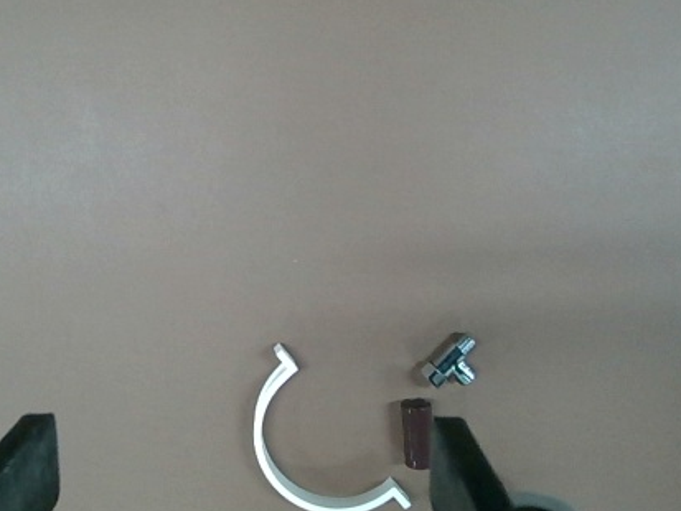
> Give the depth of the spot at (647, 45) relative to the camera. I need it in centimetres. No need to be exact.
Estimated at 64 cm.
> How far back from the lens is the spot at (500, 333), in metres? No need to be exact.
Roughly 0.65 m from the viewpoint.
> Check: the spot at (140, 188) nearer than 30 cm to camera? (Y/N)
N
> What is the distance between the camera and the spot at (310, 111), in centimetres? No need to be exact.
The camera is 61 cm from the spot at (310, 111).
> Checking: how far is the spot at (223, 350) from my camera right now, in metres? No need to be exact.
Close to 0.63 m.
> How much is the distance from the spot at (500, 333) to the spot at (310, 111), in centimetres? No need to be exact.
Close to 29 cm.
